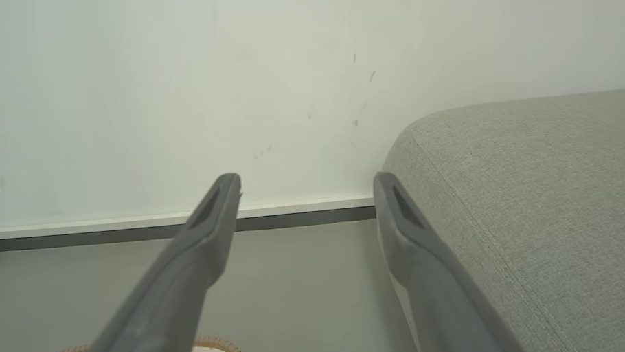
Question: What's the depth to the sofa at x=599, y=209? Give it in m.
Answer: roughly 0.265 metres

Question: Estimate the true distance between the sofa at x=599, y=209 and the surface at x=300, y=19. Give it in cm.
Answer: roughly 48.2 centimetres

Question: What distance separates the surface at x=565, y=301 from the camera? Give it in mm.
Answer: roughly 222 millimetres

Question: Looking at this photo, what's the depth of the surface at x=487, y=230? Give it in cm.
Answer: roughly 29.9 centimetres

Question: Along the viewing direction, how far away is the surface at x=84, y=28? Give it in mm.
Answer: roughly 546 millimetres

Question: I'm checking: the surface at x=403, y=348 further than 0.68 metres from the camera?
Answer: no

